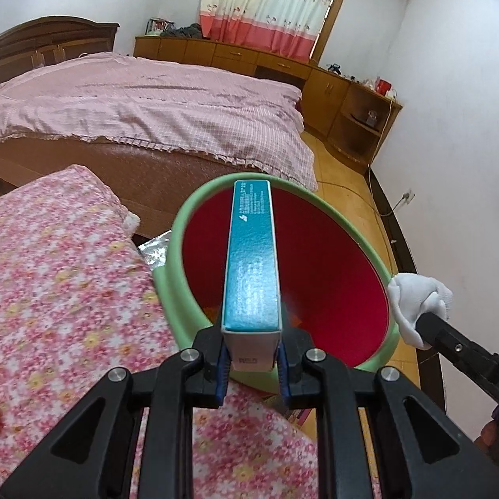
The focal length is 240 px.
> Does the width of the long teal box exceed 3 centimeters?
no
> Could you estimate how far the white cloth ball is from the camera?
14.1 centimeters
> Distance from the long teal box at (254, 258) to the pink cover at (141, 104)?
80.0 centimeters
